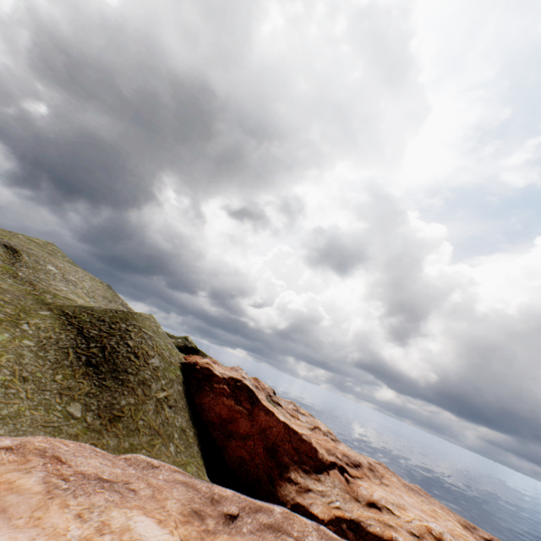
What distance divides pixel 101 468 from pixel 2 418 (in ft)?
25.8

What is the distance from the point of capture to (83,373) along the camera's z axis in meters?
26.9

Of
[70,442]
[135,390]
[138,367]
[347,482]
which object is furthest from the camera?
[347,482]

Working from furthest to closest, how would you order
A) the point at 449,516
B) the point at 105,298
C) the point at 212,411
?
the point at 105,298
the point at 449,516
the point at 212,411

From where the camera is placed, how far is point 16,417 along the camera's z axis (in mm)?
19578

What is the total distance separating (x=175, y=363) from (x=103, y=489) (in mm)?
21330

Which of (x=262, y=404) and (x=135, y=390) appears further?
(x=262, y=404)

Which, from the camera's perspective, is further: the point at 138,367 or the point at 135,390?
the point at 138,367

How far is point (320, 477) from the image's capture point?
3597 cm

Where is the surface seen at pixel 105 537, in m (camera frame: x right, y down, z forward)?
(-8.41, 13.58, 13.77)

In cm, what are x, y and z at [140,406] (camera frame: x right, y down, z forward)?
(-1324, 1385, 2761)

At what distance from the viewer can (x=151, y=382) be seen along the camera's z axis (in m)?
31.1

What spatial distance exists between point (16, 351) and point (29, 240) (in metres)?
70.4

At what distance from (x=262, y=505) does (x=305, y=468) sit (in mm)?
16503

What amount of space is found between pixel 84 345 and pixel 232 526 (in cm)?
2281

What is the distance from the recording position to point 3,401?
1991cm

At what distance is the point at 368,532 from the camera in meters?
28.7

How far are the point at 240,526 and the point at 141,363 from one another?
783 inches

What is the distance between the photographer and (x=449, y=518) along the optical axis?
133 ft

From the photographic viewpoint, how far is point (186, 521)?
58.5ft

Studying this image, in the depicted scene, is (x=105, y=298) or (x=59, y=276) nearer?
(x=59, y=276)

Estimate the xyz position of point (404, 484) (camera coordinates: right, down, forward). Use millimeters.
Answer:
(22289, 35648, 45000)

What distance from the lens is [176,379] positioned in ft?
116
